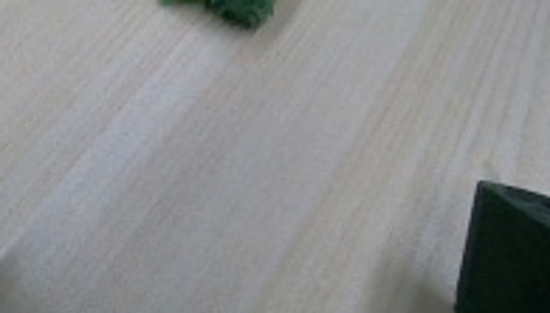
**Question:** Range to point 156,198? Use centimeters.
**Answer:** 11.1 centimeters

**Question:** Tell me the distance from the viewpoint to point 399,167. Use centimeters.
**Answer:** 12.3 centimeters

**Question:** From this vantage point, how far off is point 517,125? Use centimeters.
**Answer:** 13.2 centimeters

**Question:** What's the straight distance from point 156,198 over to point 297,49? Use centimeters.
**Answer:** 4.6 centimeters

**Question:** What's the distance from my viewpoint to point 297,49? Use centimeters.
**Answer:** 13.4 centimeters

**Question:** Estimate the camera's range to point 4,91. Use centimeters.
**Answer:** 11.7 centimeters

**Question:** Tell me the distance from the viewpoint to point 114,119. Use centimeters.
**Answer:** 11.8 centimeters

